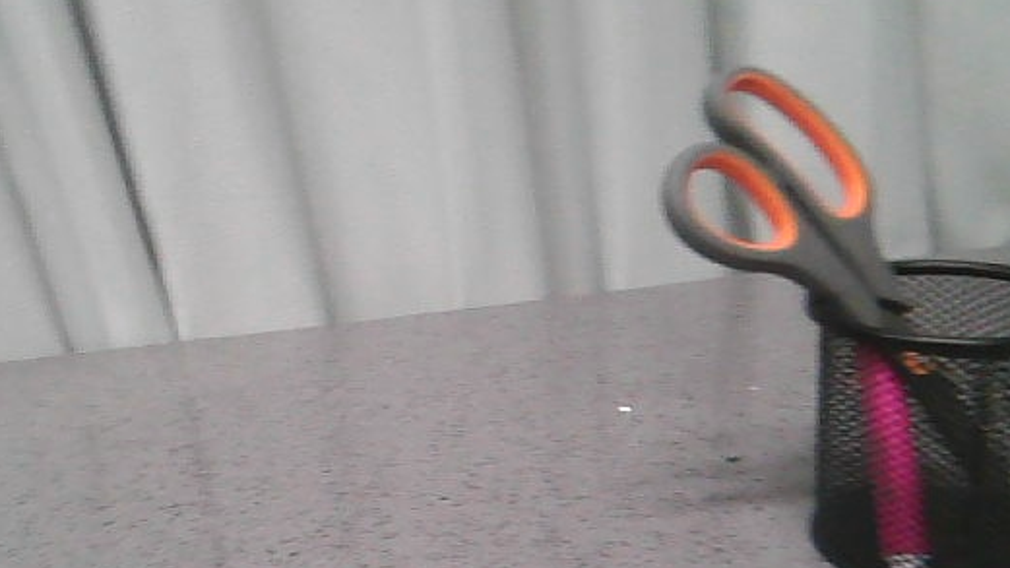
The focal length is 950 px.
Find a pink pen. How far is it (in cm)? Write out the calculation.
Pixel: (904, 537)
Edge pixels: (870, 461), (918, 455)
Span in the image = sqrt((918 - 870)^2 + (461 - 455)^2) = 48 px
Real span ≈ 1.6 cm
Distance = focal length * real span / span in the image = 950 * 1.6 / 48 = 31.7 cm
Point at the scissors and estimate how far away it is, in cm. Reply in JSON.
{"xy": [820, 245], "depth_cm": 32.5}
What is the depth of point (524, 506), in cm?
40.9
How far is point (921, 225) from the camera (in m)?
0.691
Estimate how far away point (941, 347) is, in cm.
29.1
